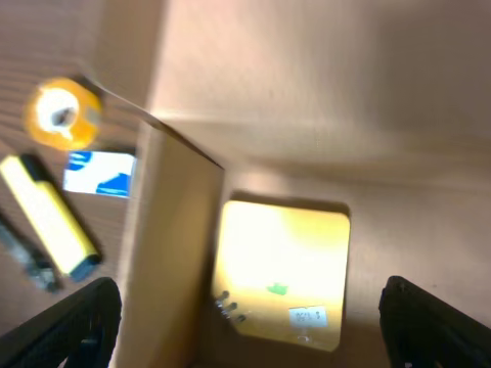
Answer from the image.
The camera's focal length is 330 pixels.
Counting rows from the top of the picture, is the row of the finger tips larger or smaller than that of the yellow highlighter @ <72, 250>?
larger
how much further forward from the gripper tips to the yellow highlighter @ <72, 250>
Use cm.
12.3cm
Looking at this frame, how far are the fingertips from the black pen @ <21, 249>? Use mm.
237mm
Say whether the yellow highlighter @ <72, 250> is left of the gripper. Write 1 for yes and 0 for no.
1
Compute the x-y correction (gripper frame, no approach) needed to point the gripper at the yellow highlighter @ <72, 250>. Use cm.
left: 12.6cm, down: 7.2cm
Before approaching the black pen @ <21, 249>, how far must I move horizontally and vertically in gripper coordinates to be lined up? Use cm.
left: 17.5cm, down: 8.3cm
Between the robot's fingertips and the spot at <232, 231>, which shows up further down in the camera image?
the robot's fingertips
